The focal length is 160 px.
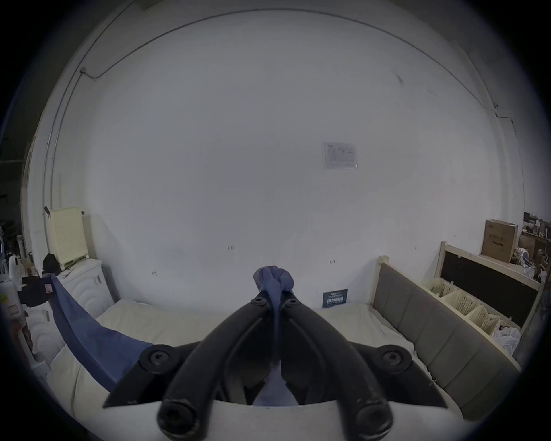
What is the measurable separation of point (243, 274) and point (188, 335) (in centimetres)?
50.7

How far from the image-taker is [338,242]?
0.912 m

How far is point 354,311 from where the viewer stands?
0.855 m

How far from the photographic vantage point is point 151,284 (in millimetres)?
932

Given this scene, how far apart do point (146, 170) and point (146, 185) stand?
0.092m

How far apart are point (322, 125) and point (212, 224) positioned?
84.6cm

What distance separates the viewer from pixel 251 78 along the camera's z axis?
742 millimetres

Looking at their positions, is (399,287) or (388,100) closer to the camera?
(399,287)

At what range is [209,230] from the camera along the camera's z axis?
0.879m

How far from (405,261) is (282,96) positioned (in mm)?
1415

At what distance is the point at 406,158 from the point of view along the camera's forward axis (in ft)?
2.764

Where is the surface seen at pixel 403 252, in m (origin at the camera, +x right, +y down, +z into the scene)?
(0.940, 0.234, 0.951)

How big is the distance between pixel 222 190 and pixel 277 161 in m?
0.333

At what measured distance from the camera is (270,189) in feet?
2.809

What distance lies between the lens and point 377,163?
2.779 feet

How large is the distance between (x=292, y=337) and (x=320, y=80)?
1.192 meters

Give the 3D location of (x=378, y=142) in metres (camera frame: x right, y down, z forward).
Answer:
(0.657, -0.495, 0.826)

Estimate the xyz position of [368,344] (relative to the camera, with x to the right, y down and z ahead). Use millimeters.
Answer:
(460, 611, 568)

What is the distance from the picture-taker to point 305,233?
89.8 centimetres

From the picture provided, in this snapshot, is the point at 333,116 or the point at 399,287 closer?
the point at 399,287

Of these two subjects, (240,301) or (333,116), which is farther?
(240,301)
